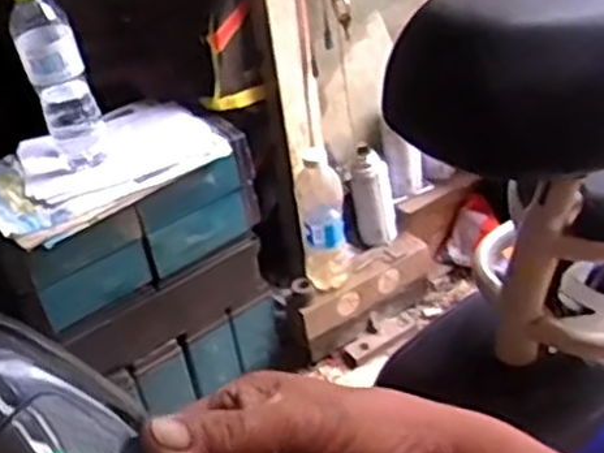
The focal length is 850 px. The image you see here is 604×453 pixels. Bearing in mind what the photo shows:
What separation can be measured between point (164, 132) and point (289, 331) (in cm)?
37.8

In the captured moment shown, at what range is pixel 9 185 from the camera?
105.6 cm

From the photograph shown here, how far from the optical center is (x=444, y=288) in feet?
4.79

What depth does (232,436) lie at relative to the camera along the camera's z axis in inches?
12.77

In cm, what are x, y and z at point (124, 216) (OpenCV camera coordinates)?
(-21.5, -1.2, 103.9)

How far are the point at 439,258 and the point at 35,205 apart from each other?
0.73m

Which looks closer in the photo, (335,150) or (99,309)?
(99,309)

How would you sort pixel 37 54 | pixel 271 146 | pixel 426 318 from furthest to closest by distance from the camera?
pixel 426 318 > pixel 271 146 > pixel 37 54

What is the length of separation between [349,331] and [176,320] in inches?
11.93

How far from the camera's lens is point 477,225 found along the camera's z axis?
144.6cm

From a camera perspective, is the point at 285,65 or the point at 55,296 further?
the point at 285,65

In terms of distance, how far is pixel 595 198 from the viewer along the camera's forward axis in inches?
26.26

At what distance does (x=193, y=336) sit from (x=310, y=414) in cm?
87.6

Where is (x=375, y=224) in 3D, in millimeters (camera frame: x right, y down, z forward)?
(119, -3, 1377)

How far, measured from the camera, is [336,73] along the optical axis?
1.22 metres

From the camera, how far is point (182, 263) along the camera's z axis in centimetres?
114.1

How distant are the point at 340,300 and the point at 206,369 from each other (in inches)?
9.00

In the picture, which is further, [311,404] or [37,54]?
[37,54]

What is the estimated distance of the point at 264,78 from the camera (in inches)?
46.28

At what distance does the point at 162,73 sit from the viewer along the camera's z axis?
1.27 m

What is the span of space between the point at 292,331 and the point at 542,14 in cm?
79.8

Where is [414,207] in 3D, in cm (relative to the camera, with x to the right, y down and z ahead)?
(18.3, -3.1, 138.6)

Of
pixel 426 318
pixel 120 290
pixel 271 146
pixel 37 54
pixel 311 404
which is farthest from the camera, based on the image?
pixel 426 318
